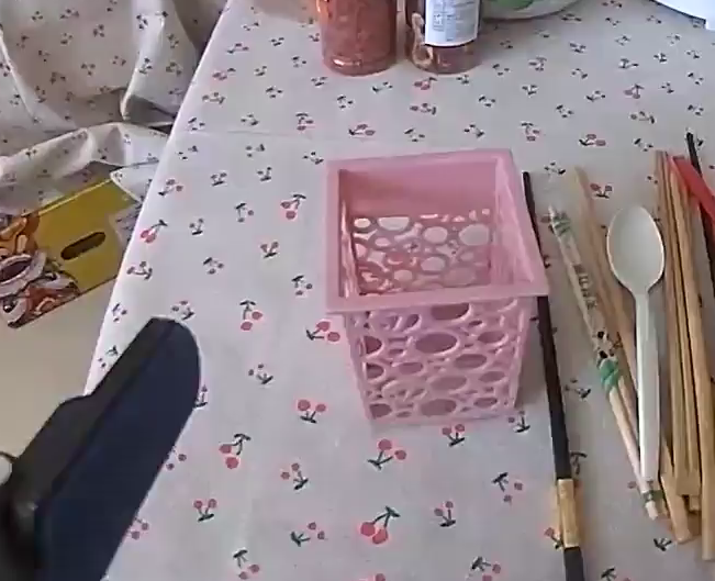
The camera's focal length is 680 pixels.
Prompt: Estimate the camera's range to the spot at (107, 332). Use cm.
Response: 35

Prompt: What is the distance between the spot at (477, 334) and the spot at (107, 332), measured point to point in cm?
Response: 21

Prompt: I want to know how far the spot at (35, 388) is from the camera. Use cm.
Response: 70

Prompt: How much distance separates the camera from the spot at (215, 454) in cm?
Response: 31

Prompt: I wonder if the spot at (505, 58) is further away from the camera than the spot at (477, 334).
Response: Yes

Prompt: I want to know how far the spot at (95, 458) is from the camera. Use cm.
Response: 9

